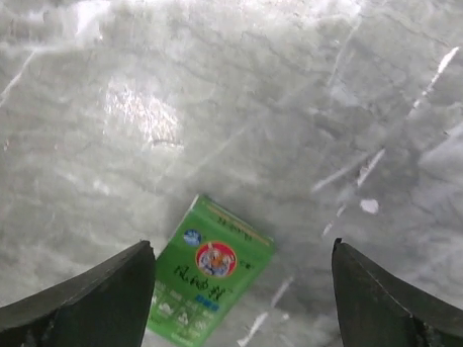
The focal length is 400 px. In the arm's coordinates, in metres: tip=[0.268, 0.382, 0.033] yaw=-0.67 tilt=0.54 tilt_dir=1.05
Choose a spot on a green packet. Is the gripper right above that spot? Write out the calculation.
Green packet: pixel (215, 254)
Spot straight below the gripper: (241, 251)
Error right in the picture ≈ -0.008 m
Error up in the picture ≈ 0.002 m
Picture right, in the arm's axes = (cos(yaw), sin(yaw)) = (cos(-0.67), sin(-0.67)) = (0.784, -0.621)
Picture up, in the arm's axes = (-sin(yaw), cos(yaw)) = (0.621, 0.784)
Move = error right × picture right + error up × picture up = -0.008 × (0.784, -0.621) + 0.002 × (0.621, 0.784) = (-0.005, 0.007) m
Target = tip + move = (0.268, 0.382) + (-0.005, 0.007) = (0.263, 0.389) m
Length of the move = √((-0.005)² + 0.007²) = 0.009 m
Lined up (within 0.02 m)? 0.009 < 0.02, so yes
